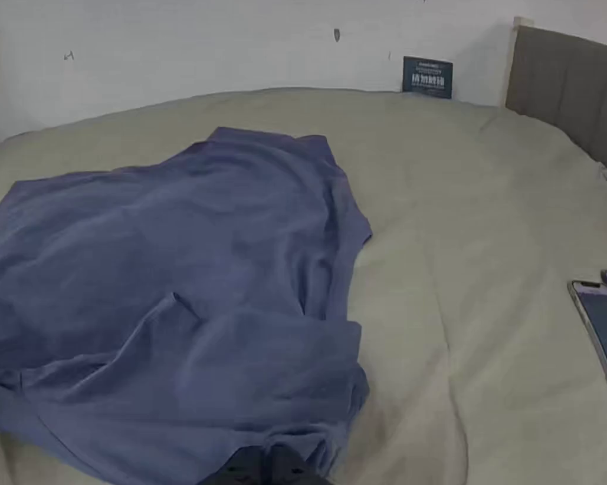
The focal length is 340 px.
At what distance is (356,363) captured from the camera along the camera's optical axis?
0.22 m

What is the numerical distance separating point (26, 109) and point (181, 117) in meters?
0.95

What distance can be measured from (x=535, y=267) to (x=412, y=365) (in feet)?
0.67

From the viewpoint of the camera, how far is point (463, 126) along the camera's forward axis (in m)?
0.67

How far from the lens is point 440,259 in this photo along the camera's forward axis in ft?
1.05

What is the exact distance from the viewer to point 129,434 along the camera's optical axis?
0.16 meters

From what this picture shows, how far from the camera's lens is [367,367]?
0.23 metres

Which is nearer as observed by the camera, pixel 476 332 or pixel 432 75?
pixel 476 332

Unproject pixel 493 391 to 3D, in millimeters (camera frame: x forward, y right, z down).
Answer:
(206, 144, 102)

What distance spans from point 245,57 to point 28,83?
921mm

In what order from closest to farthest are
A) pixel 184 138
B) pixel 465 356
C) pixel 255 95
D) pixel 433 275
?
pixel 465 356 → pixel 433 275 → pixel 184 138 → pixel 255 95

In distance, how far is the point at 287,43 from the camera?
0.99 metres

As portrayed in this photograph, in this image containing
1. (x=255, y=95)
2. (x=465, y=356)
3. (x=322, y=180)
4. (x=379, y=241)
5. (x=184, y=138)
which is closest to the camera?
(x=465, y=356)

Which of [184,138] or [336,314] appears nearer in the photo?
[336,314]

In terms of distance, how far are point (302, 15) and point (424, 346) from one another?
1.08 m

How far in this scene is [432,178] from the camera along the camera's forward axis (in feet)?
1.47

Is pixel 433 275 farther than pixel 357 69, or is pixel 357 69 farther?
pixel 357 69

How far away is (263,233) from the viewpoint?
33.1 centimetres

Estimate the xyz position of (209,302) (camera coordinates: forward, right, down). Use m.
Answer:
(0.259, -0.076, 0.047)

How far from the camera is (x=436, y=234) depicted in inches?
13.77

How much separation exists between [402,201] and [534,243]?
0.555 ft

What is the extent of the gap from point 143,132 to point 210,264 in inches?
22.73

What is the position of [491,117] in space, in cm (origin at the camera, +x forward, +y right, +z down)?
(76.6, 48.6, -34.2)
